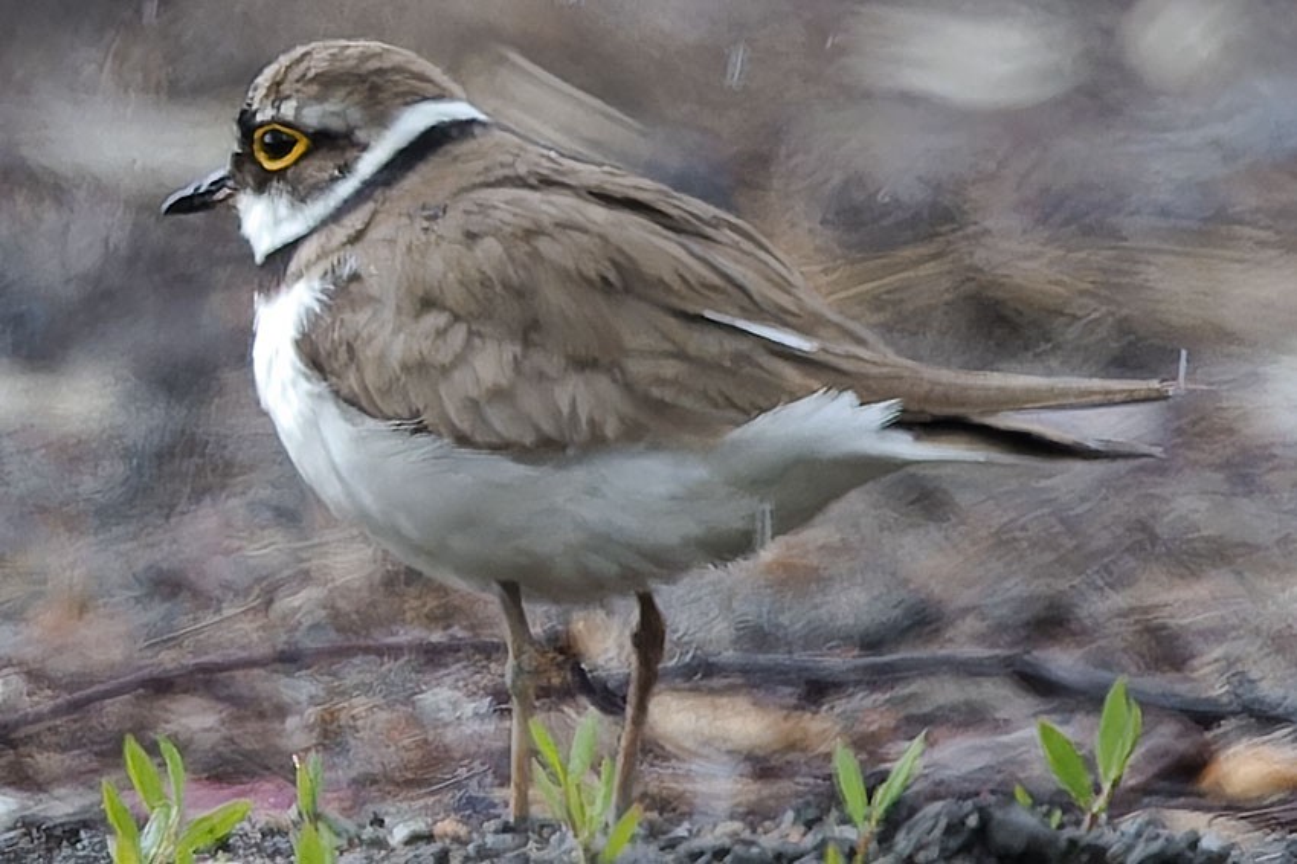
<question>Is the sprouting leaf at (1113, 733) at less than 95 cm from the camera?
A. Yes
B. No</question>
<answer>A.</answer>
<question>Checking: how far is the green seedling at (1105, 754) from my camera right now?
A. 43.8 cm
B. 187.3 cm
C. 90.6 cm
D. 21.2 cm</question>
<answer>A.</answer>
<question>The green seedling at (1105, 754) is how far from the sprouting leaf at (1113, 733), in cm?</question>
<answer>0.3 cm</answer>
